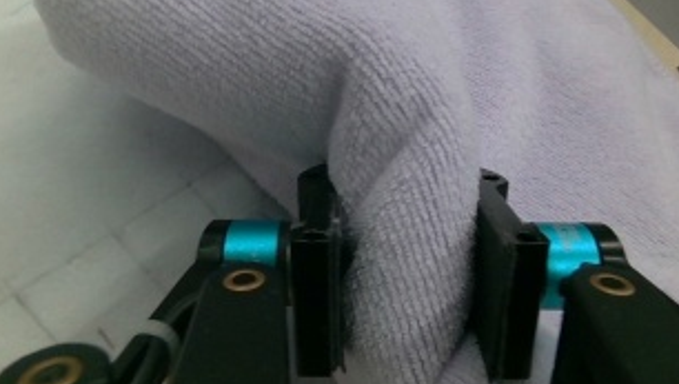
How far away from the viewer does the spot at pixel (298, 158) sit? No need to be exact.
9 centimetres
Is the spot at pixel (194, 94) more than 13 centimetres from where the picture was taken? (Y/N)
N
Which one's further back, the spot at pixel (211, 358) or the spot at pixel (462, 231)?
The spot at pixel (462, 231)
